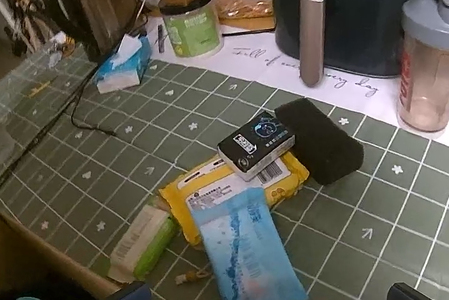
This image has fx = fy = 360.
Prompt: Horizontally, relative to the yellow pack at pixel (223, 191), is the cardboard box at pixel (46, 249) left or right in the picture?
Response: left

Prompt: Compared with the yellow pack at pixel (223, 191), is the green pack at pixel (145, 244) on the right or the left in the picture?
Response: left

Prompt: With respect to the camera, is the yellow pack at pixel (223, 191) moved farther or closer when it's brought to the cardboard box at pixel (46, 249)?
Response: closer

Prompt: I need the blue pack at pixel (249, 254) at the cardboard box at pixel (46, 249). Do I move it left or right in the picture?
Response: left

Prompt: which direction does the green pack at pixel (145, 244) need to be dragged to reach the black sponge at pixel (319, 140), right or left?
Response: right

